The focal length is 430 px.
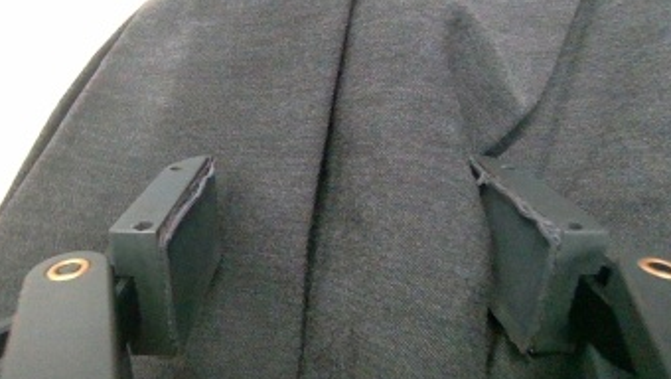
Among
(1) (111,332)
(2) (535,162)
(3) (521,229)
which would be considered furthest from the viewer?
(2) (535,162)

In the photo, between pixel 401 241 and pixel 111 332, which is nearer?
pixel 111 332

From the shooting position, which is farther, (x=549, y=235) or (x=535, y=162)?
(x=535, y=162)

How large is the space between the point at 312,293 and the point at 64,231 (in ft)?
0.243

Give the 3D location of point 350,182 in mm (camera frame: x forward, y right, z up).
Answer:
(111, 4, 2)

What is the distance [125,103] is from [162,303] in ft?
0.286

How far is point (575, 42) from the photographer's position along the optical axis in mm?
134

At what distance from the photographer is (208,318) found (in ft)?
0.333

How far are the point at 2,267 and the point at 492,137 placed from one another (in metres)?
0.139

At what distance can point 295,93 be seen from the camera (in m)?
0.127

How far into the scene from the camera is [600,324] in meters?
0.072

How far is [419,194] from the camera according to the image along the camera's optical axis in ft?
0.328

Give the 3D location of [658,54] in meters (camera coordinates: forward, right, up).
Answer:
(0.115, 0.083, 0.035)

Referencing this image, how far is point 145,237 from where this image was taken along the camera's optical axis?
0.072m

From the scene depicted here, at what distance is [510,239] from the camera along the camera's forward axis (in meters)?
0.089

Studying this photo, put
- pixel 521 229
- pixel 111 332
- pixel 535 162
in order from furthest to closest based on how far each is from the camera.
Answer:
pixel 535 162, pixel 521 229, pixel 111 332

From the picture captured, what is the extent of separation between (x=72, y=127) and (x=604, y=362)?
0.149 m

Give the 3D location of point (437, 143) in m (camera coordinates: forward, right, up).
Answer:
(0.106, 0.024, 0.011)

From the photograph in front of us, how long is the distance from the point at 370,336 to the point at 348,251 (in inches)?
0.79

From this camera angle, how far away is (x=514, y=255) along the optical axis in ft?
0.287

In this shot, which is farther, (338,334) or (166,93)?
(166,93)

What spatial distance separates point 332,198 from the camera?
113 mm

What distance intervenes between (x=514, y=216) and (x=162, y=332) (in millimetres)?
72
